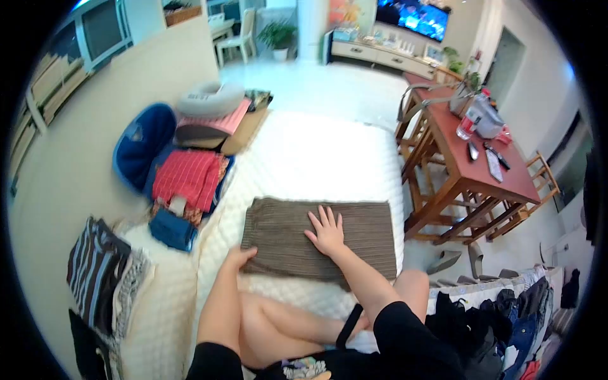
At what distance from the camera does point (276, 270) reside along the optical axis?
0.533m

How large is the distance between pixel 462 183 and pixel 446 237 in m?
0.598

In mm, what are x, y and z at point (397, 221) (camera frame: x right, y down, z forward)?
(327, 86, 616)

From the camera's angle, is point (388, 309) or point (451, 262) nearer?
point (388, 309)

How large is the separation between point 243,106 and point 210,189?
0.395 m

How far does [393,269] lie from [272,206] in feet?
1.432

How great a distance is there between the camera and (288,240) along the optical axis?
57.0 cm

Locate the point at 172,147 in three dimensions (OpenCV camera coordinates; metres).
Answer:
(-0.512, -0.190, 0.621)

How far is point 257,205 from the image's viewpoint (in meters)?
0.604

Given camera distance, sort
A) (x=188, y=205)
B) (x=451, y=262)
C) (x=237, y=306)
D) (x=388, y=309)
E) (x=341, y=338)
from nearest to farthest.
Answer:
1. (x=388, y=309)
2. (x=237, y=306)
3. (x=341, y=338)
4. (x=188, y=205)
5. (x=451, y=262)

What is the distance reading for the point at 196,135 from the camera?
0.824 m

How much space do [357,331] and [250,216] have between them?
480 mm

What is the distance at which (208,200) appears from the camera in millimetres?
550

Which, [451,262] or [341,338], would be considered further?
[451,262]

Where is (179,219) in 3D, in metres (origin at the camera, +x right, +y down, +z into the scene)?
(-0.394, 0.075, 0.524)

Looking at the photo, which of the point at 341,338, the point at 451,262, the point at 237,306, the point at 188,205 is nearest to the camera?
the point at 237,306

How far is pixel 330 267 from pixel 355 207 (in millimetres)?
211

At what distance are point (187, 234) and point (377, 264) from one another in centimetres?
60.3

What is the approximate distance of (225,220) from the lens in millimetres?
600

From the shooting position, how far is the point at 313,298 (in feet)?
1.740

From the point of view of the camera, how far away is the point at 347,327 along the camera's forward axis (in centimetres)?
46.6

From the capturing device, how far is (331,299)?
1.713 ft

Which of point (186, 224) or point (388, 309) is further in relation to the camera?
point (186, 224)
